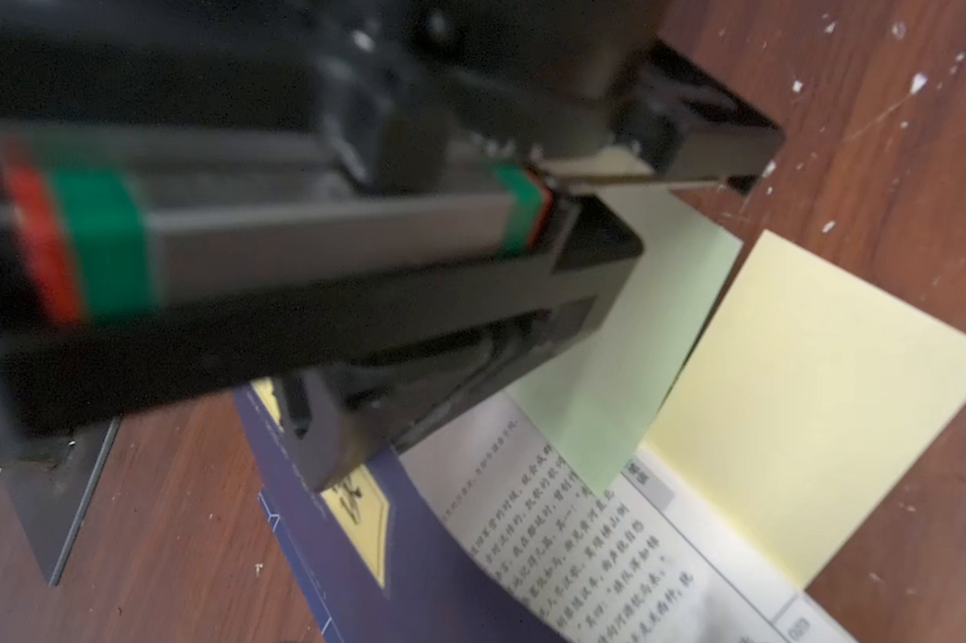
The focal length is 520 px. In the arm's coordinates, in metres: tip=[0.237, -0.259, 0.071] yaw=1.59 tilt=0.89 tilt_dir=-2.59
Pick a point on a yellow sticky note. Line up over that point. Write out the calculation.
Yellow sticky note: at (812, 405)
Spot straight below the gripper: (644, 587)
Gap right in the picture ~ 0.046 m
Gap up in the picture ~ 0.043 m
Picture right, in the arm's axes = (cos(yaw), sin(yaw)) = (cos(1.59), sin(1.59)) = (-0.019, 1.000)
Picture up, in the arm's axes = (-sin(yaw), cos(yaw)) = (-1.000, -0.019)
Move = gap right * picture right + gap up * picture up = 0.046 * (-0.019, 1.000) + 0.043 * (-1.000, -0.019) = (-0.044, 0.045) m
New position = tip + move = (0.237, -0.259) + (-0.044, 0.045) = (0.193, -0.214) m
Distance to move = sqrt((-0.044)**2 + 0.045**2) = 0.063 m
Lined up to begin with (within 0.02 m)? 0.063 >= 0.02, so no
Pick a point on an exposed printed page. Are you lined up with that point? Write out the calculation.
Exposed printed page: at (592, 548)
Spot straight below the gripper: (644, 587)
Gap right in the picture ~ -0.015 m
Gap up in the picture ~ 0.009 m
Picture right, in the arm's axes = (cos(yaw), sin(yaw)) = (cos(1.59), sin(1.59)) = (-0.019, 1.000)
Picture up, in the arm's axes = (-sin(yaw), cos(yaw)) = (-1.000, -0.019)
Move = gap right * picture right + gap up * picture up = -0.015 * (-0.019, 1.000) + 0.009 * (-1.000, -0.019) = (-0.009, -0.015) m
New position = tip + move = (0.237, -0.259) + (-0.009, -0.015) = (0.228, -0.274) m
Distance to move = sqrt((-0.009)**2 + (-0.015)**2) = 0.017 m
Lined up (within 0.02 m)? 0.017 < 0.02, so yes
